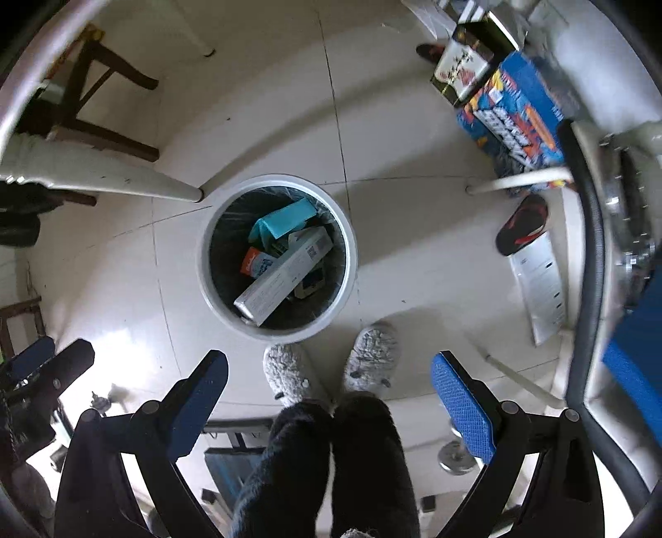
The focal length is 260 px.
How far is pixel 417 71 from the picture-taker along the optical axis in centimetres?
51.4

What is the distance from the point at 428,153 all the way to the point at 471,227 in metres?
0.219

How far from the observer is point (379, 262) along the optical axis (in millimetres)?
601

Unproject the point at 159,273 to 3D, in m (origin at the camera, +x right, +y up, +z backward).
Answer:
(-0.519, 0.026, -0.648)

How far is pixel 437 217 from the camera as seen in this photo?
575 mm

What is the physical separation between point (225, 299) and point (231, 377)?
1.332 ft

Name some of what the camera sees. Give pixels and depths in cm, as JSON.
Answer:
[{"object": "grey carton", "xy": [285, 275], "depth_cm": 39.4}]

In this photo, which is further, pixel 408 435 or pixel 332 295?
pixel 408 435

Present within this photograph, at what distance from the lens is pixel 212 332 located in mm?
658

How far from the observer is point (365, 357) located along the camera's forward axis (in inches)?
22.11

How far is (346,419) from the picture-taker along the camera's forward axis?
19.13 inches

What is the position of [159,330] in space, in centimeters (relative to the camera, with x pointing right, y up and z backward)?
(-54.8, -15.6, -67.5)

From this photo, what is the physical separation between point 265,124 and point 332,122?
0.182 meters

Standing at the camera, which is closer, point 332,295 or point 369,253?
point 332,295

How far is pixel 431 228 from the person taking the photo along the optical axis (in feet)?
1.904

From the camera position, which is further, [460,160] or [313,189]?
[460,160]

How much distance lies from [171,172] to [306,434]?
78.6 centimetres

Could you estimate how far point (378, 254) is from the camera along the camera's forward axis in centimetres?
59.8
